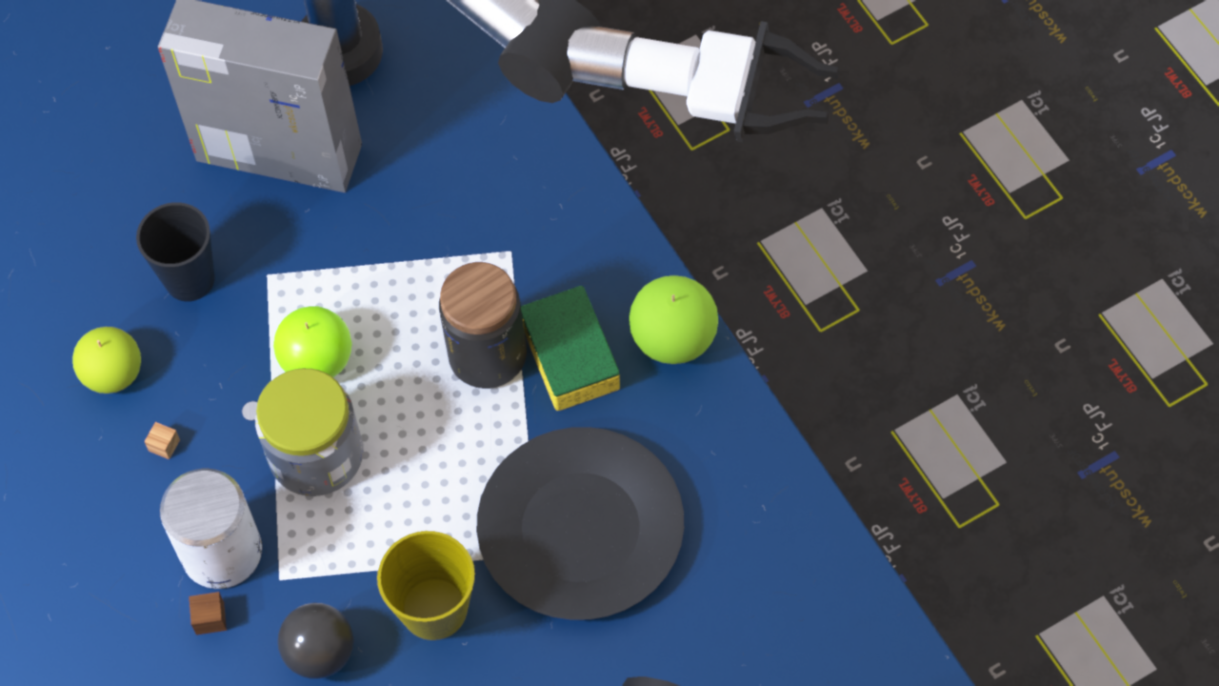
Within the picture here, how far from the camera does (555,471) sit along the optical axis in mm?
2388

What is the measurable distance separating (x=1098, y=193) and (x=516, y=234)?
99.0 centimetres

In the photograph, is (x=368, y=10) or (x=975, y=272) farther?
(x=975, y=272)

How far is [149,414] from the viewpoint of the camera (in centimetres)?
243.4

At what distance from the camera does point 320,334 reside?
2392mm

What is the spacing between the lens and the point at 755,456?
2.396 meters

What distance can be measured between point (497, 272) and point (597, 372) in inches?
5.43

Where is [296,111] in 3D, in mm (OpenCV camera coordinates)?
(-290, -214, 2413)

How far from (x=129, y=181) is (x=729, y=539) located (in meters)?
0.696

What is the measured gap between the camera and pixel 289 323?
2401 mm

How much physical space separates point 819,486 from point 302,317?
19.71 inches

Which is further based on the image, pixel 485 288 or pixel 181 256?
pixel 181 256

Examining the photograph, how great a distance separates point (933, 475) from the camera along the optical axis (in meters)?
3.048

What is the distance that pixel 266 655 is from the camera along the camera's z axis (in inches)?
91.50

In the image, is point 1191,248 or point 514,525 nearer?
point 514,525

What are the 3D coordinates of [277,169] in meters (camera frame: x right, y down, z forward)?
(-0.322, -0.169, 2.526)

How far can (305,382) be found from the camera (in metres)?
2.329

